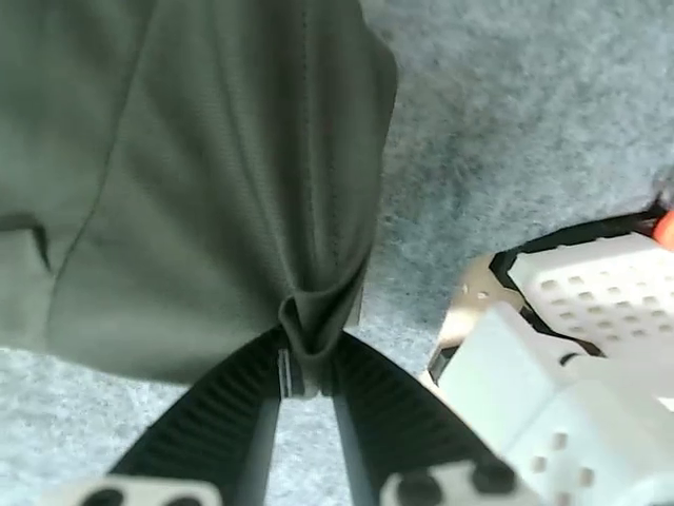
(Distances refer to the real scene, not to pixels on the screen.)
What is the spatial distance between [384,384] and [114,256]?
0.101 m

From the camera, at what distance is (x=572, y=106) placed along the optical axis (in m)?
0.165

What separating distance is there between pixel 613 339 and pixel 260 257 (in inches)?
5.63

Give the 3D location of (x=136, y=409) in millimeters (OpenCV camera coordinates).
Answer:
(-83, 65, 200)

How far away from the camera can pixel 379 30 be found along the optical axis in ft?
0.482

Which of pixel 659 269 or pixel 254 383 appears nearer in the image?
pixel 254 383

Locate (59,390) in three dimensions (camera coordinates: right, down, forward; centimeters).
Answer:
(-11.1, 5.5, 19.2)

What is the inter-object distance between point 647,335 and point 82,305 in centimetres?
21.2

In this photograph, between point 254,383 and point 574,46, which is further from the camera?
point 574,46

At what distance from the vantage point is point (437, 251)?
18.4 cm

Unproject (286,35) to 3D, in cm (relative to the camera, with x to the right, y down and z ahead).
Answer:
(-1.3, -6.0, 13.2)

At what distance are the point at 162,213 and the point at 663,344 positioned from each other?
199 mm

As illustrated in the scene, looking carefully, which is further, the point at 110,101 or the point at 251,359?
the point at 110,101

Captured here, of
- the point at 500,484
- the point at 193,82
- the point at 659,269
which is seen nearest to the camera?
the point at 500,484

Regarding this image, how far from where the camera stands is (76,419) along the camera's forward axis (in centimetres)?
19.9

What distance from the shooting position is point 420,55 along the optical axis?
0.498 ft

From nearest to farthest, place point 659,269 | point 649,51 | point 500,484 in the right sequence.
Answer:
1. point 500,484
2. point 649,51
3. point 659,269

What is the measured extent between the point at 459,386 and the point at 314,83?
0.365 ft

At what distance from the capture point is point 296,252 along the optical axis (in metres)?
0.149

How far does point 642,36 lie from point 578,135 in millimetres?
36

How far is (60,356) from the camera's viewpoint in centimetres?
18.1

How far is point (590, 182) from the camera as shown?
0.584ft

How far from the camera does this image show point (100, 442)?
0.676 feet
